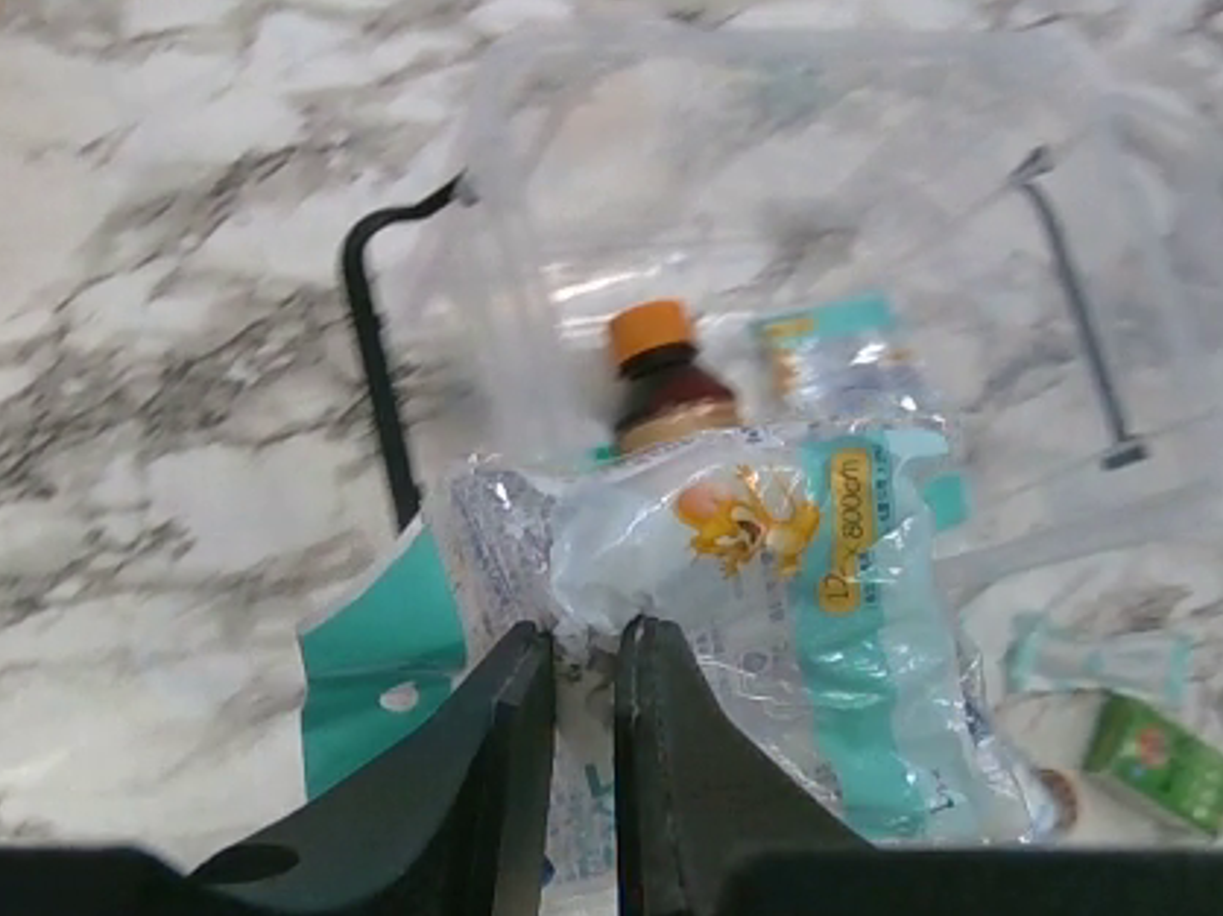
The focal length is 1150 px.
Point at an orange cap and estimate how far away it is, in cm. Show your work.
Location: (648, 326)
Endpoints: (610, 340), (687, 314)
Size in pixels = sqrt((687 - 610)^2 + (340 - 314)^2) = 81 px
True size ≈ 2.8 cm
Depth = focal length * true size / size in pixels = 1150 * 2.8 / 81 = 39.8 cm
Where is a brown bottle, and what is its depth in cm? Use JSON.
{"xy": [674, 399], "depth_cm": 37.3}
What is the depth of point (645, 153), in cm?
44.4
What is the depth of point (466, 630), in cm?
14.2
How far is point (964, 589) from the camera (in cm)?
44.4
